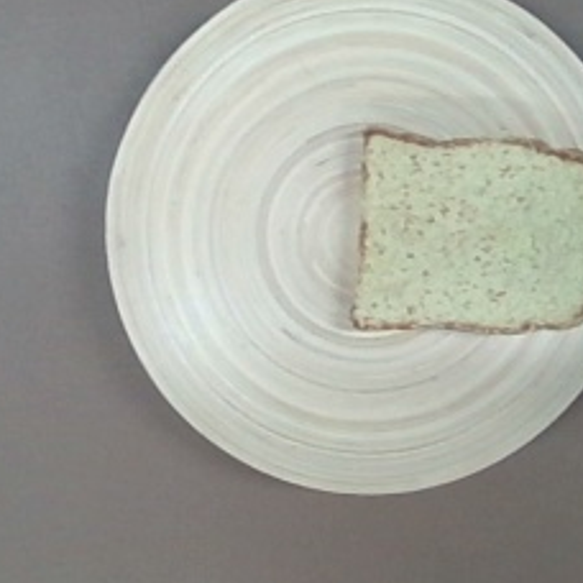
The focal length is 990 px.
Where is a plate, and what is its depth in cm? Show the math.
Pixel: (236, 164)
Edge pixels: (184, 417), (560, 41)
Apparent span = √((560 - 184)² + (417 - 41)²) = 532 px
Physical span ≈ 31.1 cm
Depth = focal length · physical span / apparent span = 990 · 31.1 / 532 = 57.9 cm
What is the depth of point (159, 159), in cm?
58.0
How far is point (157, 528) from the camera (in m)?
0.649
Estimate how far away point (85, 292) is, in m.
0.627
